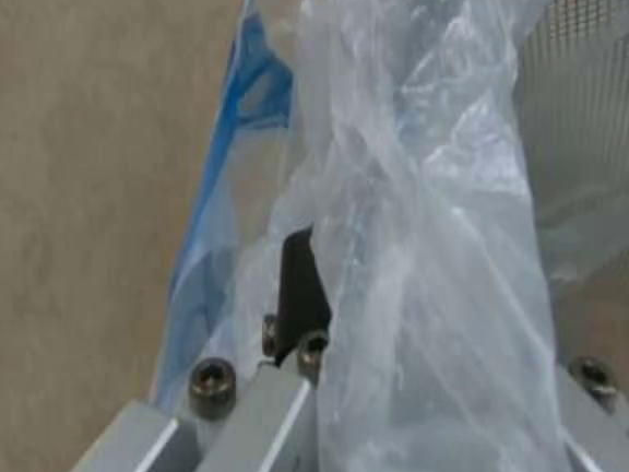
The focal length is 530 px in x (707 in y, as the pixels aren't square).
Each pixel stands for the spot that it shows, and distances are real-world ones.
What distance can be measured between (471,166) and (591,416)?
3.8cm

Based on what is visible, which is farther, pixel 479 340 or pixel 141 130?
pixel 141 130

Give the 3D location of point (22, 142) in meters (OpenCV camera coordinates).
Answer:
(-0.261, -0.063, 0.470)

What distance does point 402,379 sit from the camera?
0.303 feet

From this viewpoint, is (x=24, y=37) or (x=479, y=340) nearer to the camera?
(x=479, y=340)

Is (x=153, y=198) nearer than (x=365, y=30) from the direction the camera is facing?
No

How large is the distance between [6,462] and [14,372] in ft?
0.175

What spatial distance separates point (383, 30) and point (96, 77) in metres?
0.444

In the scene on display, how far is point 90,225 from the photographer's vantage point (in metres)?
0.463

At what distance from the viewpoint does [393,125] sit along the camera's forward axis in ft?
0.351

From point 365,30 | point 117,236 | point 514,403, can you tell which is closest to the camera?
point 514,403

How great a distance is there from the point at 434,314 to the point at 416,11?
0.049m

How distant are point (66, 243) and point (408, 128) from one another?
42.3cm

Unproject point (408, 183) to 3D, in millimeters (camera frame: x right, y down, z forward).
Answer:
(18, -8, 101)

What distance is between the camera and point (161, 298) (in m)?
0.459

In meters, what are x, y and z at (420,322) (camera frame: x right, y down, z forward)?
(0.019, 0.011, 0.094)

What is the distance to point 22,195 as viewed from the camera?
0.461 meters

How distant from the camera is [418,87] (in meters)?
0.108

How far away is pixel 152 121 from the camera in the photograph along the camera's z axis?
19.24 inches

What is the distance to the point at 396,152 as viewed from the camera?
105 mm

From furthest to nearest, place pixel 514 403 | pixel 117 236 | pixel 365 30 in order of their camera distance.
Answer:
pixel 117 236 > pixel 365 30 > pixel 514 403

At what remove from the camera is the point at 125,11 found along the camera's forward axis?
507 millimetres

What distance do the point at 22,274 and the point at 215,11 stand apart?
254 millimetres
